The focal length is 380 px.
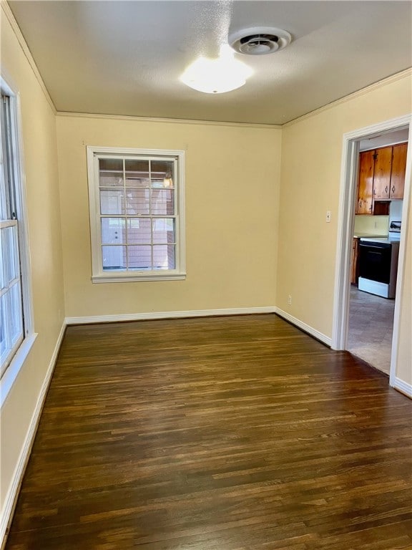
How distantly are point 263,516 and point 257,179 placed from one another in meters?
4.04

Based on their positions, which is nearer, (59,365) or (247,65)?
(247,65)

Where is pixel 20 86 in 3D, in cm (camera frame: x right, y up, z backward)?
(-117, 118, -238)

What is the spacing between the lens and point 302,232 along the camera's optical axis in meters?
4.57

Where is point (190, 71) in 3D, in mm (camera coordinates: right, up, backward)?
(-122, 1615, -3008)

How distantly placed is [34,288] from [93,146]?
2.48 m

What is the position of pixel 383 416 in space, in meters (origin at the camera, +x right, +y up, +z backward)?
(1.25, -1.00, -2.67)

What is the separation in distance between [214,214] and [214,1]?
3.03 m

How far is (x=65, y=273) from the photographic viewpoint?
4.59 m

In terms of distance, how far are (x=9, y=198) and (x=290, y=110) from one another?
3.17 meters

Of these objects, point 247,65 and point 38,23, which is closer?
point 38,23

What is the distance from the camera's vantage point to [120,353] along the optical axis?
3.81 m

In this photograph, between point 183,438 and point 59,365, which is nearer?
point 183,438

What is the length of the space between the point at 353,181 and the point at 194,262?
2173mm

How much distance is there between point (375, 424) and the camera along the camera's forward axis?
257cm

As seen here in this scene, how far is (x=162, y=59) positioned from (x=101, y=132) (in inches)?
74.6

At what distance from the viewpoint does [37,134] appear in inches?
119

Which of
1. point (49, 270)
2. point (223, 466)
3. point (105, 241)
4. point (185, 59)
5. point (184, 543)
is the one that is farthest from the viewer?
point (105, 241)

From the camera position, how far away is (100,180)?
4621mm

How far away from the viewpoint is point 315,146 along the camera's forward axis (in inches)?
166

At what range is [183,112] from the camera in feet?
14.1

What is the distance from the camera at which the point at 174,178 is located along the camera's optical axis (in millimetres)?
4816

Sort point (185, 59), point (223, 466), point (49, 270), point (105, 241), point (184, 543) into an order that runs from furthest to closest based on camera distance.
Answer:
point (105, 241)
point (49, 270)
point (185, 59)
point (223, 466)
point (184, 543)
